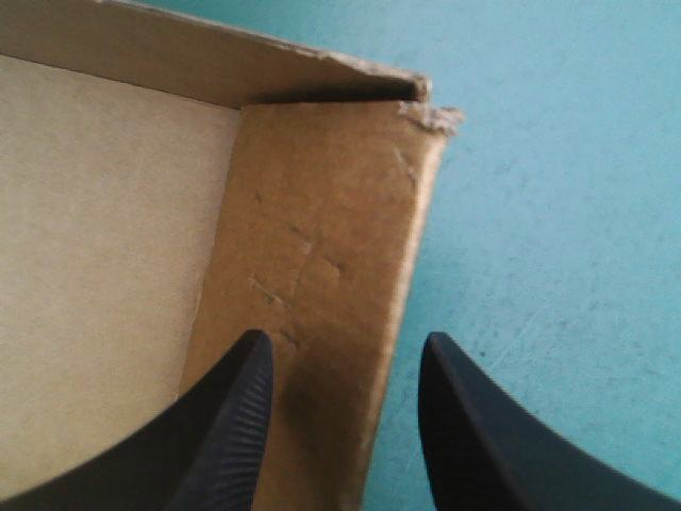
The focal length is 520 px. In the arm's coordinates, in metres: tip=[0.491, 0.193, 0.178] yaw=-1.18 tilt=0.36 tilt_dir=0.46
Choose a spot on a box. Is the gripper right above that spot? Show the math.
Box: at (211, 181)
Where the gripper would land: (345, 369)
Gap right in the picture ~ -0.055 m
Gap up in the picture ~ 0.051 m
Picture right, in the arm's axes = (cos(yaw), sin(yaw)) = (cos(-1.18), sin(-1.18)) = (0.381, -0.925)
Picture up, in the arm's axes = (-sin(yaw), cos(yaw)) = (0.925, 0.381)
Move = gap right * picture right + gap up * picture up = -0.055 * (0.381, -0.925) + 0.051 * (0.925, 0.381) = (0.026, 0.070) m
Target = tip + move = (0.491, 0.193) + (0.026, 0.070) = (0.517, 0.263) m
Length of the move = sqrt(0.026**2 + 0.070**2) = 0.075 m
Lined up (within 0.02 m)? 0.075 >= 0.02, so no
